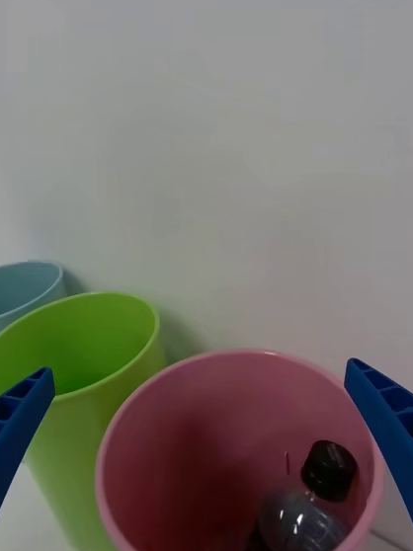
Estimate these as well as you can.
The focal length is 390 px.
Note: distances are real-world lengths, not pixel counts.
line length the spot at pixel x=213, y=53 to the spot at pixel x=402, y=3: 12.0 centimetres
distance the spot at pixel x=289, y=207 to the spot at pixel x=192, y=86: 11.8 centimetres
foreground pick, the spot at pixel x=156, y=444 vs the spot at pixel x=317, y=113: the spot at pixel x=317, y=113
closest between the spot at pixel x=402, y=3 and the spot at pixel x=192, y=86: the spot at pixel x=402, y=3
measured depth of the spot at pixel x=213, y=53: 26.8 centimetres
